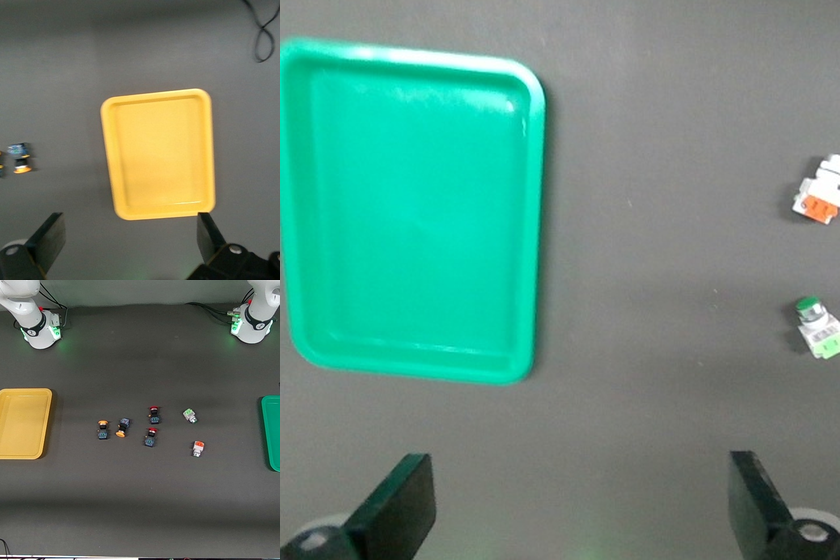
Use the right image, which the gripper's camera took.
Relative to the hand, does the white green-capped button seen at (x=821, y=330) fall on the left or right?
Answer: Pretty sure it's right.
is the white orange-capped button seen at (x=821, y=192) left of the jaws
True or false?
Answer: False.
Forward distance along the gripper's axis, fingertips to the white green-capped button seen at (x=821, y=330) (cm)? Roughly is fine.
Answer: Around 37cm forward.
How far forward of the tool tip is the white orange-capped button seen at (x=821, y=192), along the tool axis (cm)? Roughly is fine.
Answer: Close to 34cm.
